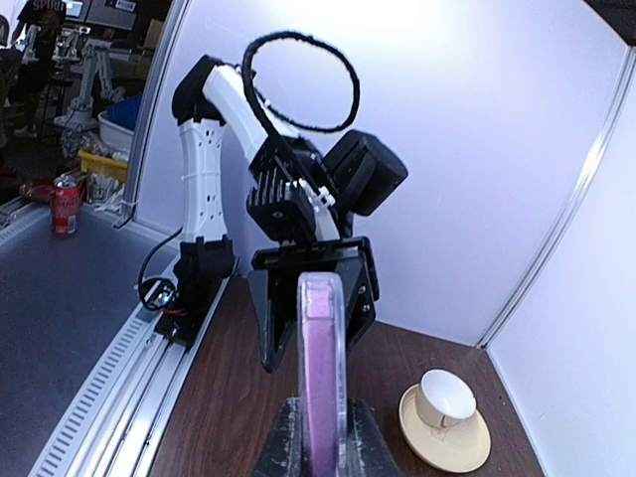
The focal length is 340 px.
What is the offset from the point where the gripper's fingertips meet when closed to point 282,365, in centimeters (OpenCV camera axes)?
(-7.0, 16.6, 45.3)

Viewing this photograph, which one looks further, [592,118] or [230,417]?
[592,118]

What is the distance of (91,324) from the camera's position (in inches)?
17.04

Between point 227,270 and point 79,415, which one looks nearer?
point 79,415

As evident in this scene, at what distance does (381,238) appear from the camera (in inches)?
29.64

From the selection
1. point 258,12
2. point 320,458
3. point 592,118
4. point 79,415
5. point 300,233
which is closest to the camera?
point 320,458

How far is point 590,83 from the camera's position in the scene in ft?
1.941

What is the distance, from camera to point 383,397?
1.826 feet

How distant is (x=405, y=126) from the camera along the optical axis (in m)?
0.652

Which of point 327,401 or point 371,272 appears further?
point 371,272

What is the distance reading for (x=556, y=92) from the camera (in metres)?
0.609

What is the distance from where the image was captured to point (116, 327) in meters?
0.454

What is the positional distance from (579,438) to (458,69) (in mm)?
799

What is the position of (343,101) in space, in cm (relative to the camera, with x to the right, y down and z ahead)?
(4.1, -26.5, 63.1)

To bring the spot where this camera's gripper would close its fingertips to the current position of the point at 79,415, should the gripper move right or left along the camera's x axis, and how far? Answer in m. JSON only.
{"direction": "left", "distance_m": 0.307}

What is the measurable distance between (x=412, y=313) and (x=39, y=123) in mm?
3701

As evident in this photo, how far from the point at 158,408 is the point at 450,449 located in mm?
473

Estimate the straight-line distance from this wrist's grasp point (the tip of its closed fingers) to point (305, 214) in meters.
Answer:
0.150

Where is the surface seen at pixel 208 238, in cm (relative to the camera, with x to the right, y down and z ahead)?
(-17.6, 0.4, 49.8)

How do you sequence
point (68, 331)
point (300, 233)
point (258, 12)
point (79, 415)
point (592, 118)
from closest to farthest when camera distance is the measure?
point (300, 233)
point (79, 415)
point (68, 331)
point (258, 12)
point (592, 118)

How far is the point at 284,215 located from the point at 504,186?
666mm

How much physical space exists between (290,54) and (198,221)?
1.208ft

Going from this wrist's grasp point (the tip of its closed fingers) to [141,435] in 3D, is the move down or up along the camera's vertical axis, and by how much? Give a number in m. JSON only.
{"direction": "down", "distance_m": 0.194}

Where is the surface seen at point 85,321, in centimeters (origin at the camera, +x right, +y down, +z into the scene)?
(-37.5, 13.5, 43.1)

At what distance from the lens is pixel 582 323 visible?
578 mm

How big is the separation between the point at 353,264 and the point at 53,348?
0.450 metres

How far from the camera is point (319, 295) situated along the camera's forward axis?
0.253 feet
